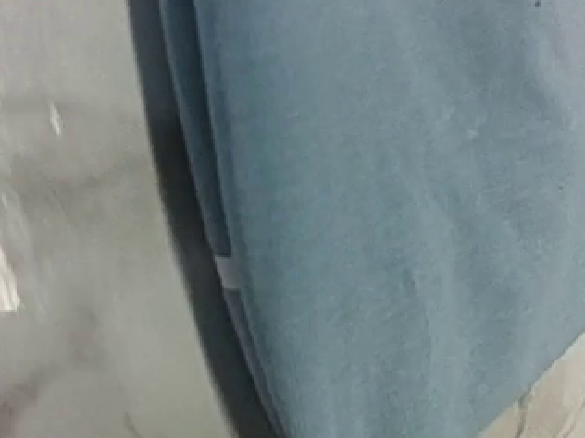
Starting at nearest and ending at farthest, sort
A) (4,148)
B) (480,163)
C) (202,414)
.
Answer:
(4,148) < (202,414) < (480,163)

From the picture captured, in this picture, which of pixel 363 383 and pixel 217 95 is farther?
pixel 363 383

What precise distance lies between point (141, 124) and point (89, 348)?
0.029 meters

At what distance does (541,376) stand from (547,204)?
4.7cm

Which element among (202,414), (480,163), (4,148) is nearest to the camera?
(4,148)

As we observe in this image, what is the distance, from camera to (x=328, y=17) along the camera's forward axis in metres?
0.085

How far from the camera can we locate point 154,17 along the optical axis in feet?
0.242

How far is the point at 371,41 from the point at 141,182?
0.040 metres

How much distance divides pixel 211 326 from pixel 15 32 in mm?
46

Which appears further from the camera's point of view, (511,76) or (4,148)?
(511,76)

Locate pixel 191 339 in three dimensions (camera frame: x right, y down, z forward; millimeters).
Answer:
(-14, 16, 84)

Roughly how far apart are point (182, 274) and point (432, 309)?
4.8 centimetres

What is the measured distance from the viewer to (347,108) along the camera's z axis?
0.292ft

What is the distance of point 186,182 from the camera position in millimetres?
80

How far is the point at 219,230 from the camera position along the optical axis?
0.271ft

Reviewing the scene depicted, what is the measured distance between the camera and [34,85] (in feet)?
0.218

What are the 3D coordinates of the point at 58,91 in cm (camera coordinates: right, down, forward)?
(-2.7, -1.5, 6.8)

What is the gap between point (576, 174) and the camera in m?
0.135

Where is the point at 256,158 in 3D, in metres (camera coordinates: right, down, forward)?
(-0.005, -0.008, 0.081)

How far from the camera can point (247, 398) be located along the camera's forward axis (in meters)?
0.091

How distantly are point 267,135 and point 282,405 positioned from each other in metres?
0.040

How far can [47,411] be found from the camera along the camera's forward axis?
7.2cm

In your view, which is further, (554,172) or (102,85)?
(554,172)
